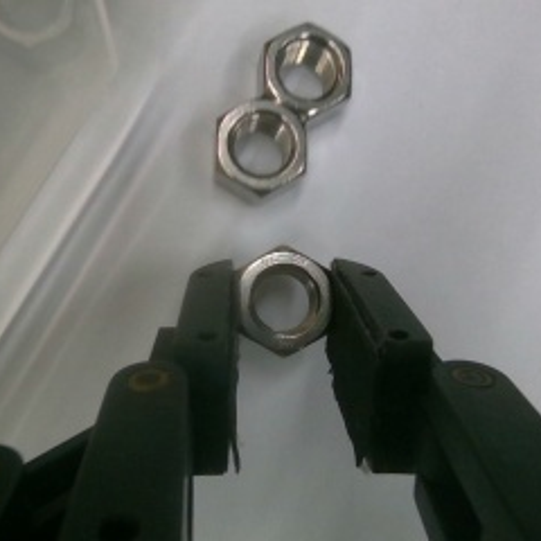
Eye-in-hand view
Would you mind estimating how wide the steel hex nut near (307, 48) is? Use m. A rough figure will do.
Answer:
around 0.02 meters
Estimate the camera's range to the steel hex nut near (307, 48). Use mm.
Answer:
around 114 millimeters
